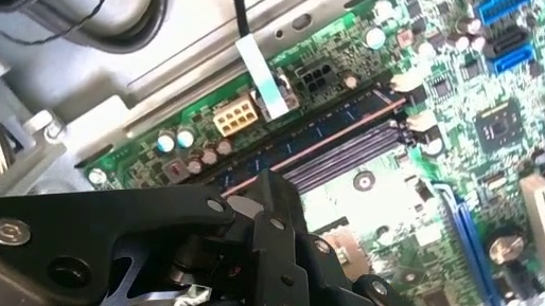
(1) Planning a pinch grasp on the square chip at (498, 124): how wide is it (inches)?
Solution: Looks like 0.9 in.
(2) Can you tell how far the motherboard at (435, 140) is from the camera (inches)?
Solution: It's 8.3 in away.
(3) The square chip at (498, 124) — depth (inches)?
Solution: The camera is 8.2 in from the square chip at (498, 124).
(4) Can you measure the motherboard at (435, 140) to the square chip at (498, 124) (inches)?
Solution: Around 1.3 in, point to point.
